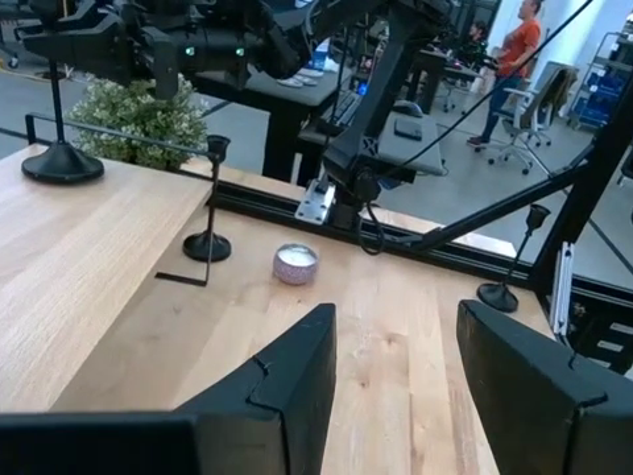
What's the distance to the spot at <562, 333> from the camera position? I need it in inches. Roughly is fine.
24 in
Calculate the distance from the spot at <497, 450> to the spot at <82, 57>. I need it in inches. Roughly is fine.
17 in
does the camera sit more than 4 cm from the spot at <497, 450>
yep
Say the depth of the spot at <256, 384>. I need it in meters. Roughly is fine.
0.07 m
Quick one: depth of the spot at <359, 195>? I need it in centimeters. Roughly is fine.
70 cm
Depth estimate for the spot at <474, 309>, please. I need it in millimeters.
95 mm
